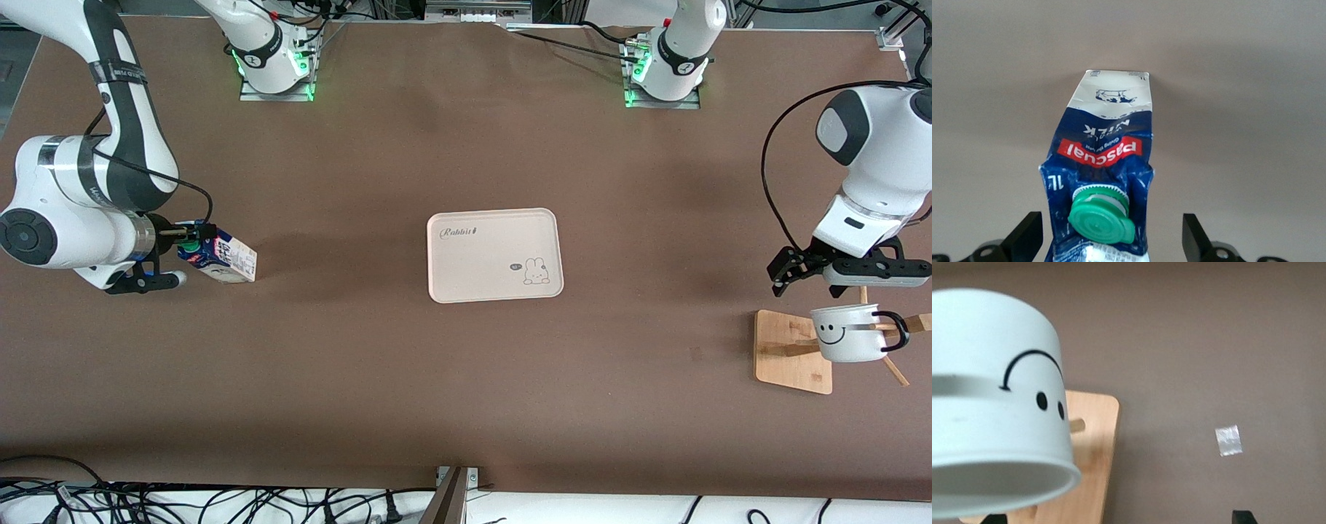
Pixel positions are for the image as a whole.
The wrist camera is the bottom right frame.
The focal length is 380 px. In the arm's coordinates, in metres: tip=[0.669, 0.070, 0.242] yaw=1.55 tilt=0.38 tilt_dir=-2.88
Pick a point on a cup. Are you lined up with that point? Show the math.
Cup: pixel (962, 431)
Going straight down, the gripper lands at: (1165, 499)
Gap right in the picture ≈ -0.046 m
Gap up in the picture ≈ 0.033 m
Picture right, in the arm's axes = (cos(yaw), sin(yaw)) = (cos(1.55), sin(1.55)) = (0.021, 1.000)
Picture up, in the arm's axes = (-sin(yaw), cos(yaw)) = (-1.000, 0.021)
Move = gap right × picture right + gap up × picture up = -0.046 × (0.021, 1.000) + 0.033 × (-1.000, 0.021) = (-0.034, -0.045) m
Target = tip + move = (0.669, 0.070) + (-0.034, -0.045) = (0.635, 0.025) m
Length of the move = √((-0.034)² + (-0.045)²) = 0.056 m
Lined up (within 0.02 m)? 0.056 ≥ 0.02, so no
